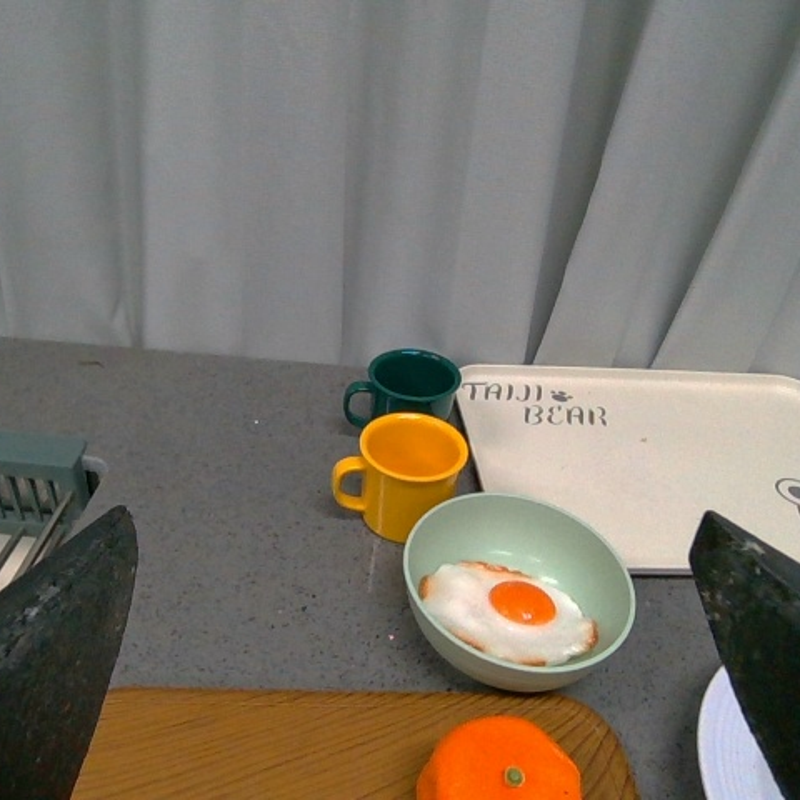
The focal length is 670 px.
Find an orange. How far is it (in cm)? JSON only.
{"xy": [499, 764], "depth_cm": 28.0}
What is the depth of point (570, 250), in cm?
63.1
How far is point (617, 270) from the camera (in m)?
0.619
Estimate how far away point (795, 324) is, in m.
0.647
